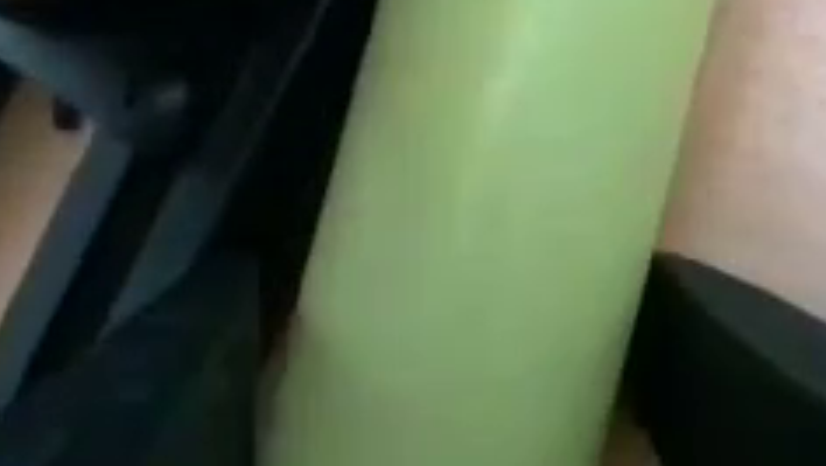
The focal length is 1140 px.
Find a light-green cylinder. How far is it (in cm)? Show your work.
Position in the image: (498, 190)
Endpoints: (337, 159), (656, 241)
Apparent span = √((656 − 337)² + (241 − 159)²) = 329 px
Real span ≈ 2.8 cm
Depth = focal length × real span ÷ apparent span = 1140 × 2.8 ÷ 329 = 9.7 cm
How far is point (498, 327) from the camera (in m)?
0.092
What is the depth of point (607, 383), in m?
0.098
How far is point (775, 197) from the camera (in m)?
0.101
